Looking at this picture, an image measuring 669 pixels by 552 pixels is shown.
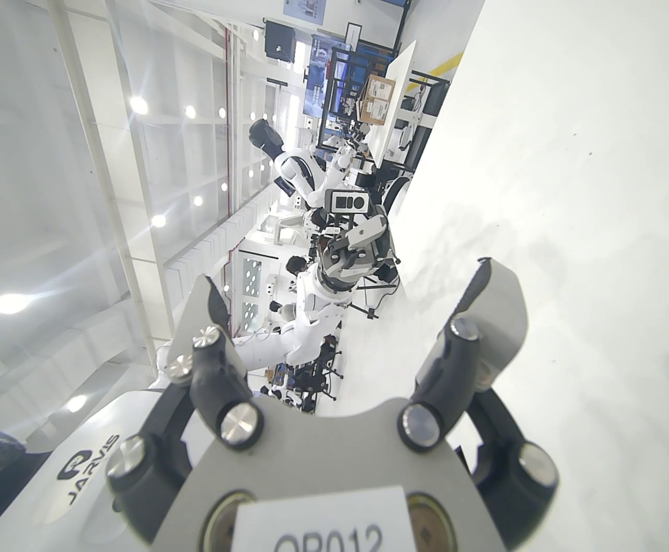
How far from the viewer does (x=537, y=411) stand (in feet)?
0.588

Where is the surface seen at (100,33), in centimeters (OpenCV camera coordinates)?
(-268.4, -261.0, 257.1)

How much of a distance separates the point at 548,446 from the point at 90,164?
16.139 feet

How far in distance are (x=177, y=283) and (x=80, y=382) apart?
82.96 inches

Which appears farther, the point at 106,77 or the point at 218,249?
the point at 218,249

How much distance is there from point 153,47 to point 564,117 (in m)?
5.386

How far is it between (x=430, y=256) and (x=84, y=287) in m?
5.309

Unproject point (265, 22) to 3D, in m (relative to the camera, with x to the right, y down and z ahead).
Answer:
(-1.229, -4.095, 3.934)

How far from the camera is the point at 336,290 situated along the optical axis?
383 mm

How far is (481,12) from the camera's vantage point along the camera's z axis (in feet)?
1.298

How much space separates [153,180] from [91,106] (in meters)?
1.167

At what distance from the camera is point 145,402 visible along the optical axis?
0.404m

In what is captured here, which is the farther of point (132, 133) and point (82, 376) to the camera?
point (82, 376)

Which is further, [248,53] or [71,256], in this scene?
[248,53]

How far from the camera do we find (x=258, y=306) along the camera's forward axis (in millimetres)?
5978

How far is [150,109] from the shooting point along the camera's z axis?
3.600 meters

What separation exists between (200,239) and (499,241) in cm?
595.8

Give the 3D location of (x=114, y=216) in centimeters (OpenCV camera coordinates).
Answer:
(-344.3, -75.3, 356.7)

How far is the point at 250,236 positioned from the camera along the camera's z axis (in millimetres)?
5800

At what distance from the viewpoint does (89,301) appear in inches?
149.66

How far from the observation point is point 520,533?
53mm

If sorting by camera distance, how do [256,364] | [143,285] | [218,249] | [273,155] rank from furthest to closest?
[218,249]
[143,285]
[273,155]
[256,364]

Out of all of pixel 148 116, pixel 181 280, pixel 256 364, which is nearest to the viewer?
pixel 256 364
